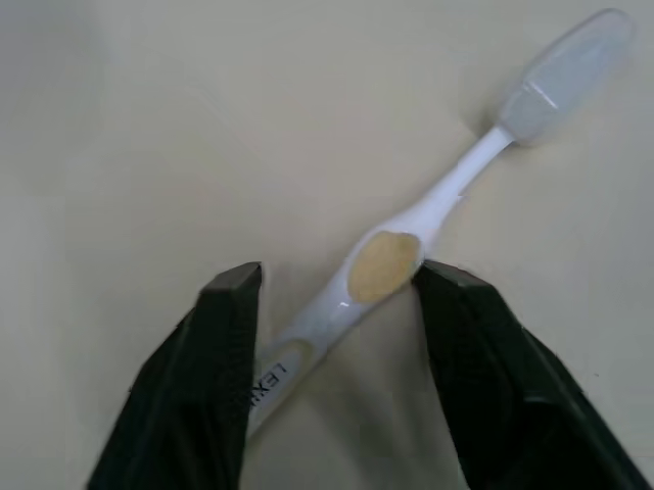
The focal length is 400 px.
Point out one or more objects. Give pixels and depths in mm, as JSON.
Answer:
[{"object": "toothbrush", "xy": [383, 277], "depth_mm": 98}]

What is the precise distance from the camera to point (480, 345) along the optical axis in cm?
6.5

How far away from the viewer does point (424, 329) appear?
0.097 meters

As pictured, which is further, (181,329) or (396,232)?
(396,232)

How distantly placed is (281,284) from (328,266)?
0.042ft

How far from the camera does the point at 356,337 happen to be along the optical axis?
10.1 cm

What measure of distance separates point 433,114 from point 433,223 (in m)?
0.034

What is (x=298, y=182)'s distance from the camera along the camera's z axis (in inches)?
4.50

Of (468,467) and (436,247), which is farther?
(436,247)

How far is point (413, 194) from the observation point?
0.351 feet

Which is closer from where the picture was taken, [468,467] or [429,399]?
[468,467]

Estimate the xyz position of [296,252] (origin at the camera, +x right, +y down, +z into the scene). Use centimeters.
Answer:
(-0.6, 0.3, 10.6)

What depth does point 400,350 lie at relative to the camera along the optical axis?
9.8 centimetres

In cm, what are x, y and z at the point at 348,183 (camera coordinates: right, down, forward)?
(0.8, -1.6, 11.1)

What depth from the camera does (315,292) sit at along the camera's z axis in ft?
0.333

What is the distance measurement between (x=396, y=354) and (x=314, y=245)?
34 millimetres

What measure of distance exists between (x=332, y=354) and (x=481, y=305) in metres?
0.043

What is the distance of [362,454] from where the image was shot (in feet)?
0.302
